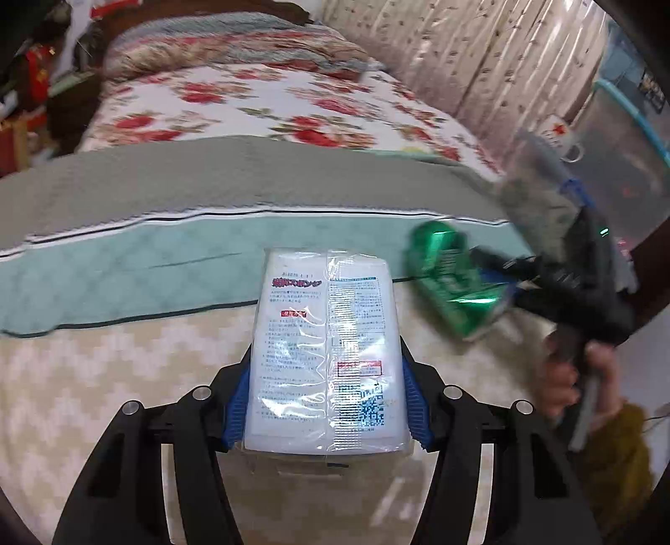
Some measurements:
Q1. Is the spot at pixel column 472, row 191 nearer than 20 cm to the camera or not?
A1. no

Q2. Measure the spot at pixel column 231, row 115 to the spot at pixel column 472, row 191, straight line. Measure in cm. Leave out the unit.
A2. 53.0

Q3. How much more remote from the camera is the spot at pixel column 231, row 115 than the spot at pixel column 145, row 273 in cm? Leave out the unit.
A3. 31.4

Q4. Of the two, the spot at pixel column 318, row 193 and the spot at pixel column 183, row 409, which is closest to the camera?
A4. spot at pixel column 183, row 409

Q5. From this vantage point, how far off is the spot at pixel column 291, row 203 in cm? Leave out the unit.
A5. 22.6

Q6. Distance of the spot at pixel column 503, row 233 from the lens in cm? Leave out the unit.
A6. 37.9

